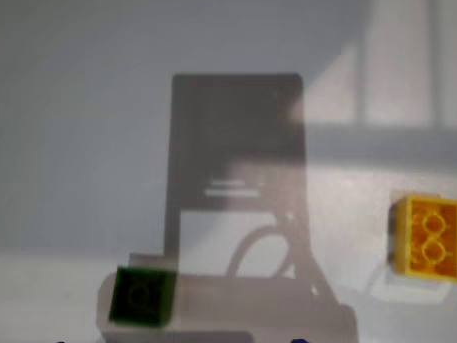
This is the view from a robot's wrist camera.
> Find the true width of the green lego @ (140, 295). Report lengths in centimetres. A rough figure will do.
2
